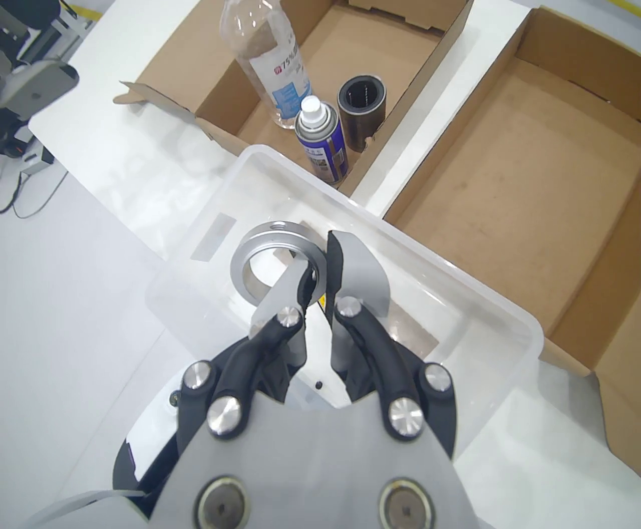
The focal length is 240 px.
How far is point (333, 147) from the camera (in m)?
0.239
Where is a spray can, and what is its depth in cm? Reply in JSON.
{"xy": [317, 127], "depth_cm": 21.7}
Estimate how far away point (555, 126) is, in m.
0.265
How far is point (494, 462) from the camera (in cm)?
23.2
